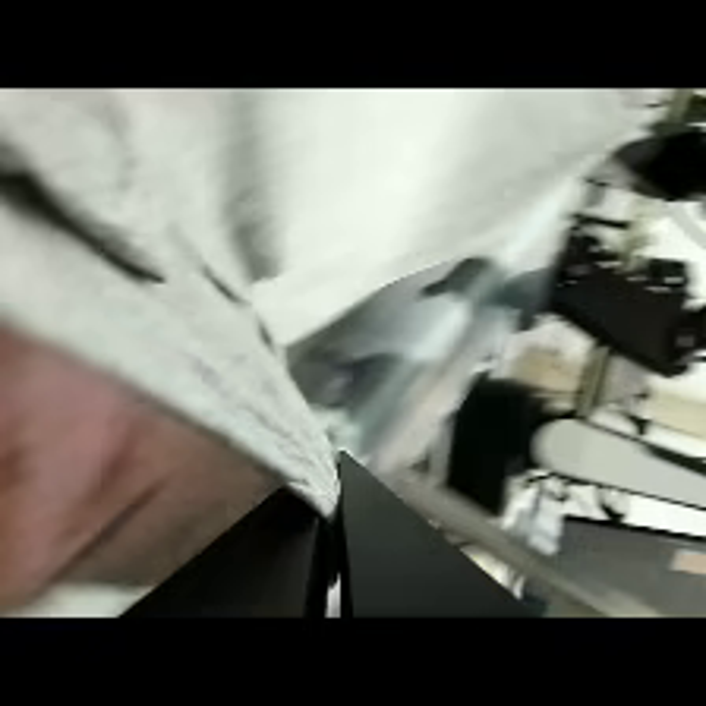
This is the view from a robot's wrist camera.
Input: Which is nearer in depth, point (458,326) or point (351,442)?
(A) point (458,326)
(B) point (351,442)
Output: (B) point (351,442)
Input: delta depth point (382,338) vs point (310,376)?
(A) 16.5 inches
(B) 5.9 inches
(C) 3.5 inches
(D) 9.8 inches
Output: (C) 3.5 inches
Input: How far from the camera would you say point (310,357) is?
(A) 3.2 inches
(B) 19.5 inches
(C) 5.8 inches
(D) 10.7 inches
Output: (B) 19.5 inches
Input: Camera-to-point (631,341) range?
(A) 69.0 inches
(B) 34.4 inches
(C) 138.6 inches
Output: (A) 69.0 inches
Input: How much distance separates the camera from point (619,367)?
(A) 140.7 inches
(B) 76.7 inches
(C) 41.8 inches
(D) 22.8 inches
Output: (A) 140.7 inches
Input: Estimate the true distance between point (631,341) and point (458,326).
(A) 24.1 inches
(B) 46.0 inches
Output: (B) 46.0 inches
